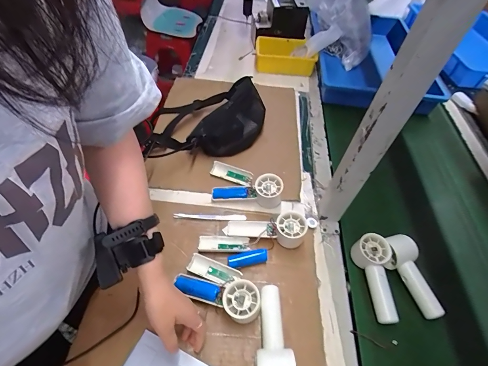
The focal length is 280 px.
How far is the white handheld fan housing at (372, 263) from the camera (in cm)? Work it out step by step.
Edges: (363, 235), (398, 320)
True size across the view: about 16.9 cm
Size in the image = sqrt((398 - 363)^2 + (320 - 235)^2) = 92 px
Depth = focal length * true size / size in the image = 280 * 16.9 / 92 = 51.4 cm
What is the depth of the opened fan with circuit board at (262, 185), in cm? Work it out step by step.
Edges: (210, 173), (283, 190)
True size across the view: about 16.5 cm
Size in the image = sqrt((283 - 210)^2 + (190 - 173)^2) = 75 px
Depth = focal length * true size / size in the image = 280 * 16.5 / 75 = 61.6 cm
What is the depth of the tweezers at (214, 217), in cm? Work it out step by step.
Edges: (173, 216), (246, 218)
True size across the view: about 15.2 cm
Size in the image = sqrt((246 - 173)^2 + (218 - 216)^2) = 73 px
Depth = focal length * true size / size in the image = 280 * 15.2 / 73 = 58.3 cm
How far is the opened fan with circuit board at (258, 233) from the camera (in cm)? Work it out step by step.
Edges: (199, 240), (306, 231)
True size across the view: about 20.5 cm
Size in the image = sqrt((306 - 199)^2 + (240 - 231)^2) = 107 px
Depth = focal length * true size / size in the image = 280 * 20.5 / 107 = 53.6 cm
